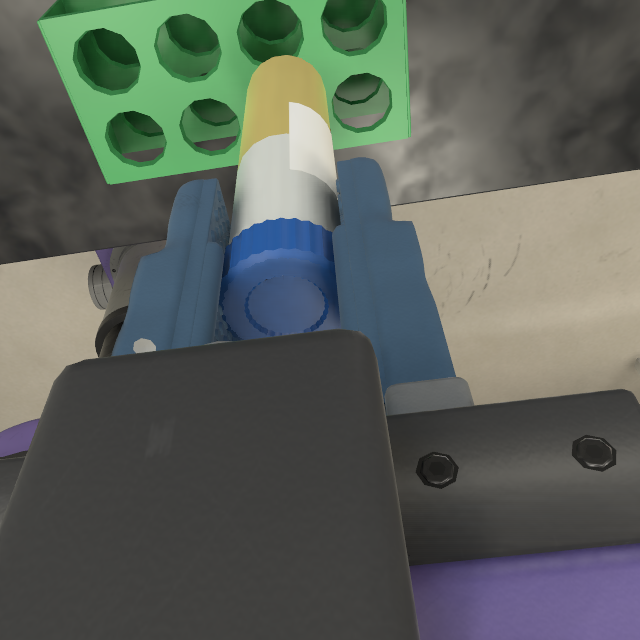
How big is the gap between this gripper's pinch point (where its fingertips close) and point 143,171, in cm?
21.8

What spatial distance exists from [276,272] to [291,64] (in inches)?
4.20

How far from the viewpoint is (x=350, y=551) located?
41 millimetres

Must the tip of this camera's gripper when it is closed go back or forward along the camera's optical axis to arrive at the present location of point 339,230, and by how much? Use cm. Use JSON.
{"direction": "back", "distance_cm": 3.1}

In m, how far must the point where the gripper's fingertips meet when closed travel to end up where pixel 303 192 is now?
0.016

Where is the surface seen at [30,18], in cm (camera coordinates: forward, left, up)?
(34.4, 16.6, 17.3)

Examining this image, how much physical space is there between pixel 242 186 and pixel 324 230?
0.033 m

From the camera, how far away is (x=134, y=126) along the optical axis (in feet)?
1.266

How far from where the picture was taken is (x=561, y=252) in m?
1.569

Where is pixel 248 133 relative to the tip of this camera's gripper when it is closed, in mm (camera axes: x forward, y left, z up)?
(17, 12, 27)

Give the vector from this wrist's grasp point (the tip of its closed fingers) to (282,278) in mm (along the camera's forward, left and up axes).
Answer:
(-30, -1, -18)

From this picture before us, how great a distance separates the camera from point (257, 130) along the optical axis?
168 mm

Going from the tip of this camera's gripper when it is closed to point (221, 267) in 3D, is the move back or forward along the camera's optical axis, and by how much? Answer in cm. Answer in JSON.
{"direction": "back", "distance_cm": 3.1}

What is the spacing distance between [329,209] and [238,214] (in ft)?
0.071

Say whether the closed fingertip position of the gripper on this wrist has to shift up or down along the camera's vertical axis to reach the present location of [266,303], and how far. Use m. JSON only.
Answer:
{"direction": "down", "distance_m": 0.023}

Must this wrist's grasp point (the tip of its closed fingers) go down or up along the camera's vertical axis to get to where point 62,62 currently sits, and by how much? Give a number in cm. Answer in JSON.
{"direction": "up", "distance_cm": 10.3}

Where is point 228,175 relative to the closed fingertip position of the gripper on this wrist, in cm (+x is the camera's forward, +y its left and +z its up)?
(26.2, 5.5, 7.4)

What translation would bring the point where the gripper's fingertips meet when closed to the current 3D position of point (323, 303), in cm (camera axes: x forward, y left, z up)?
(-2.4, -1.0, -2.3)

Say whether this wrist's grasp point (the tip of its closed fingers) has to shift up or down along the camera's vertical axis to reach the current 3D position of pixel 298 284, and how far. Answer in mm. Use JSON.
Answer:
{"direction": "down", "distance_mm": 19}

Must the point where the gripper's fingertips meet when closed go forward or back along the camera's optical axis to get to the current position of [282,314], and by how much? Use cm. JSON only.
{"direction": "back", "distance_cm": 2.3}
